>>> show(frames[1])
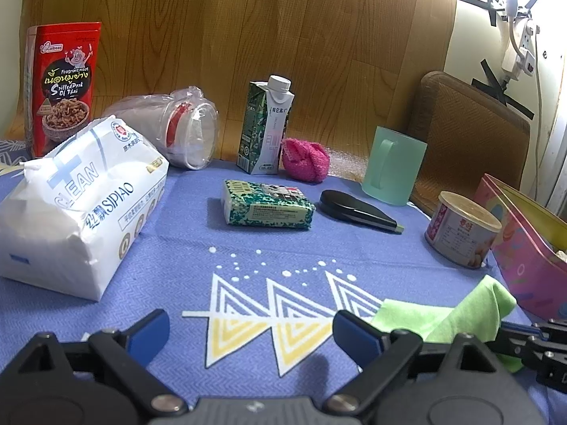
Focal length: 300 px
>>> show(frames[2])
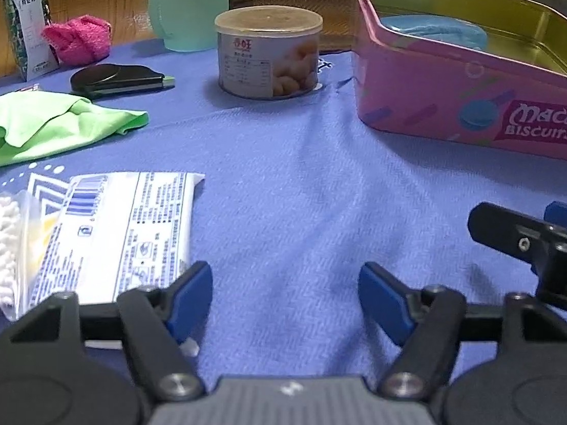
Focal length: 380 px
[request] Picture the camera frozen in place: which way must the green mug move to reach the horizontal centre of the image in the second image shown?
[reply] Right.
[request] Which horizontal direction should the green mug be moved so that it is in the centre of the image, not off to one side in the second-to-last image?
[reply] Left.
